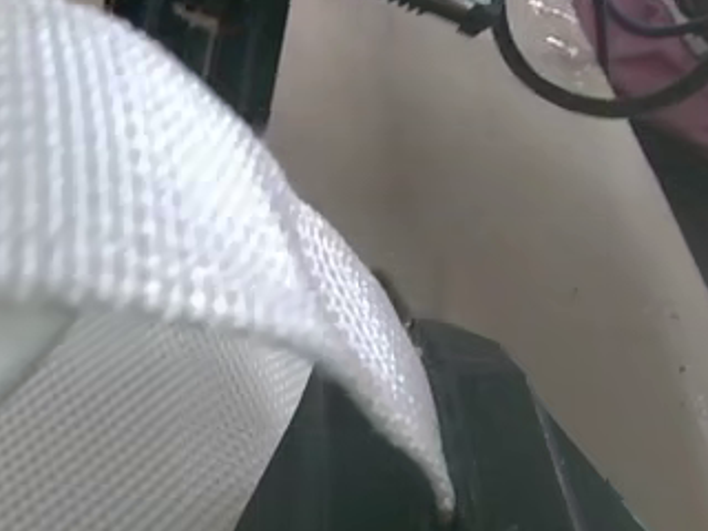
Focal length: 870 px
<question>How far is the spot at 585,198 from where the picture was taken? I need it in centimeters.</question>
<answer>34.3 centimeters</answer>
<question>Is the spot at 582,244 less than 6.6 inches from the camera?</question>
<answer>no</answer>
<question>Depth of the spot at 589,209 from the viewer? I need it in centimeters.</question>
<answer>33.9 centimeters</answer>
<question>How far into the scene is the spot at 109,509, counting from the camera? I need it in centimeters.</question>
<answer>9.7 centimeters</answer>
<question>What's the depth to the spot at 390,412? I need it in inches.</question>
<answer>2.5 inches</answer>
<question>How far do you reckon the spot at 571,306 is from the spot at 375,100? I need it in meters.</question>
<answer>0.104 meters</answer>
